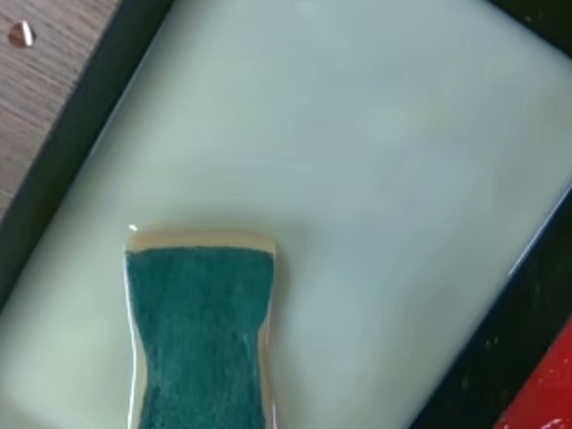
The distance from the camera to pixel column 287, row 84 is 24.5 centimetres.
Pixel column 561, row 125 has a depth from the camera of 25.5 centimetres.
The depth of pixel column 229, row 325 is 22.5 centimetres.
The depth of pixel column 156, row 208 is 24.6 centimetres.
